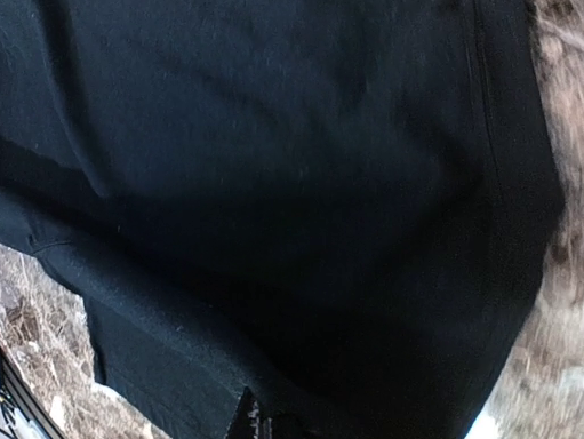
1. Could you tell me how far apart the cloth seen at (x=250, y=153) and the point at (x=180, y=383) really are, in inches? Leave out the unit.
5.4
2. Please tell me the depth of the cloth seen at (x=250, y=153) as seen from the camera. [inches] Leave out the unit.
7.0
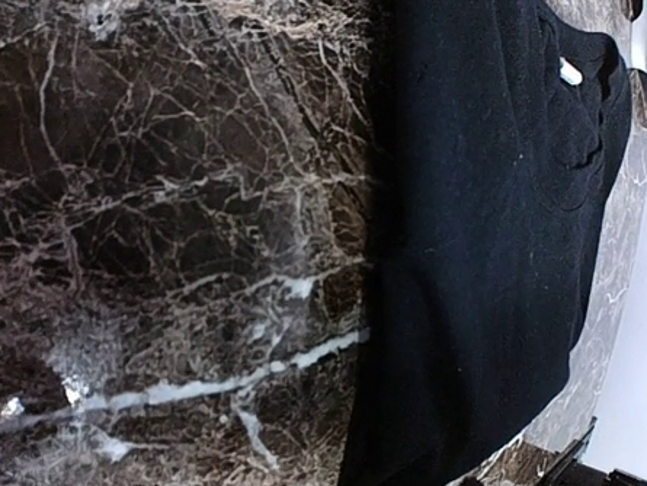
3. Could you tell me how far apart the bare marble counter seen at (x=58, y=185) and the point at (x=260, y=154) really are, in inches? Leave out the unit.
2.1
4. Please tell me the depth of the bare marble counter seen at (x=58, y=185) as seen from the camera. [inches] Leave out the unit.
3.6
